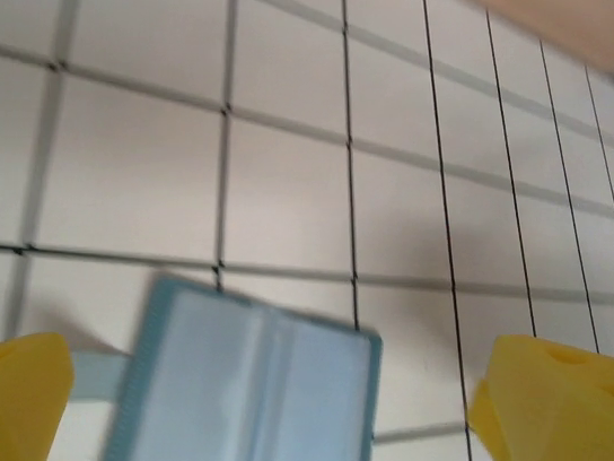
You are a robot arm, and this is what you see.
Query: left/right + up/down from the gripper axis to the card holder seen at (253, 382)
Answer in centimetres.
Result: left by 1.3 and down by 12.8
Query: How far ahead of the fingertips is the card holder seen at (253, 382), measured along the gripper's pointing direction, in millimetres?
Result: 102
